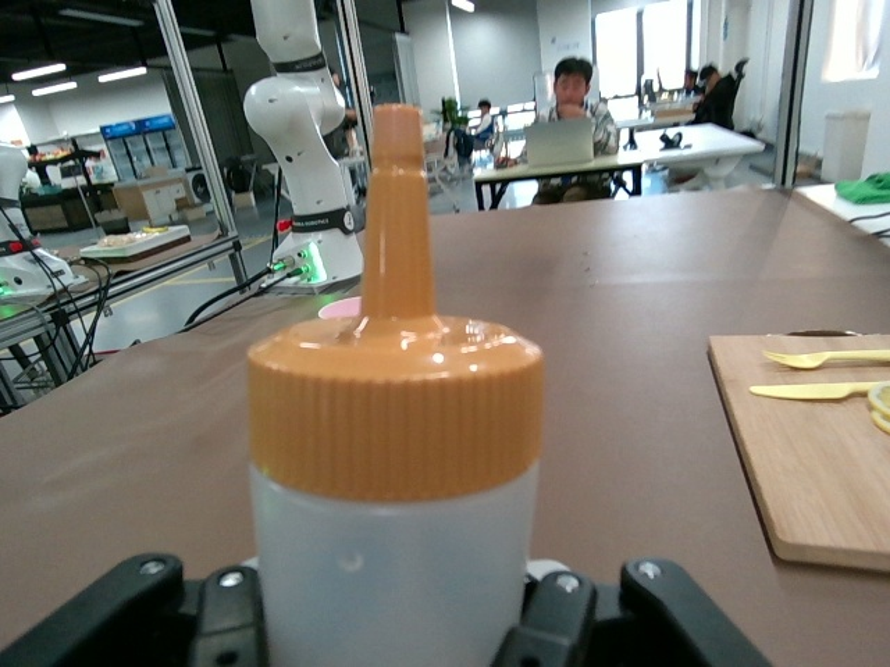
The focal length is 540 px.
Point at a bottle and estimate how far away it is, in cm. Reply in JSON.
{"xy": [398, 460], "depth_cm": 7.3}
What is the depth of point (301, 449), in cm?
7.4
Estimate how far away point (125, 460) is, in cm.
56.5
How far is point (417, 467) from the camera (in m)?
0.07
